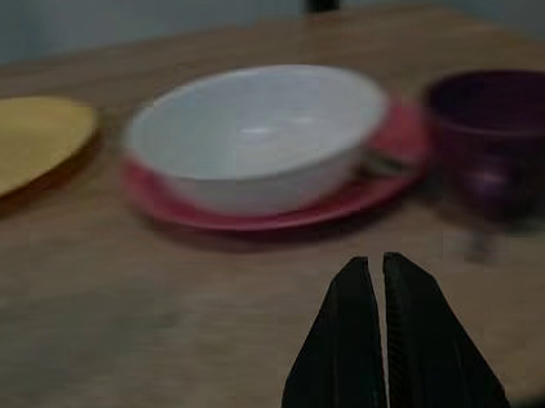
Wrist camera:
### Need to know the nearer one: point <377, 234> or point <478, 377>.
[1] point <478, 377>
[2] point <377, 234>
1

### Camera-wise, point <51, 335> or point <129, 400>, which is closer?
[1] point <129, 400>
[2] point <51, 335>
1

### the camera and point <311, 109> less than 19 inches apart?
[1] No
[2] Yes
2

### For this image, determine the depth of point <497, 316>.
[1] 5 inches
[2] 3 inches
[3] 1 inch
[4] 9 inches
4

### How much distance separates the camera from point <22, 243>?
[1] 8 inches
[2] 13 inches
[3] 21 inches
2

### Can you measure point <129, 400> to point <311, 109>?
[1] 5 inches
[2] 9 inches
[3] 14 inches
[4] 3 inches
2

